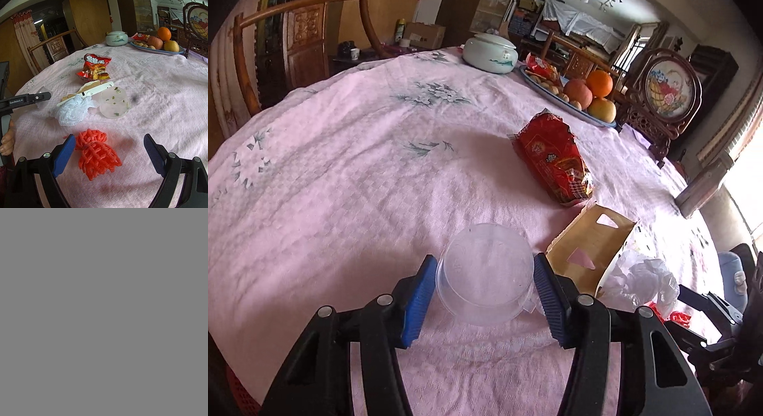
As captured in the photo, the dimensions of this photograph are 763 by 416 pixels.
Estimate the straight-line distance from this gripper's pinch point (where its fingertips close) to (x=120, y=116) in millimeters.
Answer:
50

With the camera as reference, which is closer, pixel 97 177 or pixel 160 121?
pixel 97 177

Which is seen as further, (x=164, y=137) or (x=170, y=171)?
(x=164, y=137)

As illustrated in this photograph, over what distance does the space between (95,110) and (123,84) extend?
92 millimetres

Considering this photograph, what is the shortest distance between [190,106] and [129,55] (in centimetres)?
30.4

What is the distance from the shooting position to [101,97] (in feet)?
0.54

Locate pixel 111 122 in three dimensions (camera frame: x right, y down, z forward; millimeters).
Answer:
(12, 30, 162)

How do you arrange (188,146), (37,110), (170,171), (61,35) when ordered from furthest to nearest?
1. (61,35)
2. (37,110)
3. (188,146)
4. (170,171)

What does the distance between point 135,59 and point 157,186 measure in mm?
360

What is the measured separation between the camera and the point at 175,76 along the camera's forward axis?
0.22 meters

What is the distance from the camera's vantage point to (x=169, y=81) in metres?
0.20

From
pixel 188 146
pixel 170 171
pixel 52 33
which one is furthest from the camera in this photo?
pixel 52 33

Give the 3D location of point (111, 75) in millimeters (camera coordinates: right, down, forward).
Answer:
(21, -77, 262)

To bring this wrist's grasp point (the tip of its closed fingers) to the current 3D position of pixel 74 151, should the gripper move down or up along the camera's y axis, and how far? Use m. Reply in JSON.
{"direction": "down", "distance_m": 0.030}

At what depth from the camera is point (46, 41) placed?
26.56 inches

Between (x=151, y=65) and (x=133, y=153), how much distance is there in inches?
10.52

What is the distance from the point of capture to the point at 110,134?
0.14 metres

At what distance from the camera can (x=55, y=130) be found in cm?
16.9

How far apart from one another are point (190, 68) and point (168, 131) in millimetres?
304

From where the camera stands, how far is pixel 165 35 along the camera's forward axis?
1.005ft

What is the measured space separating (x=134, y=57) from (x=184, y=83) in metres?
0.21

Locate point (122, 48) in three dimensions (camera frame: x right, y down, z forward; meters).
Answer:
(0.091, -0.290, 0.445)

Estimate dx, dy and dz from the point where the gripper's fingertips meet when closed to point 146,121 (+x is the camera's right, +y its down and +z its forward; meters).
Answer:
(0.060, -0.014, 0.021)

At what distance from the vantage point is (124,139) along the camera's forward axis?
0.439ft

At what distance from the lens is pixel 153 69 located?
9.94 inches

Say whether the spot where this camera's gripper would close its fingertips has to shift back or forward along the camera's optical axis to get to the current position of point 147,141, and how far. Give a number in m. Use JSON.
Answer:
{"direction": "back", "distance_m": 0.029}

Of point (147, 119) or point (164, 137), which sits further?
point (147, 119)
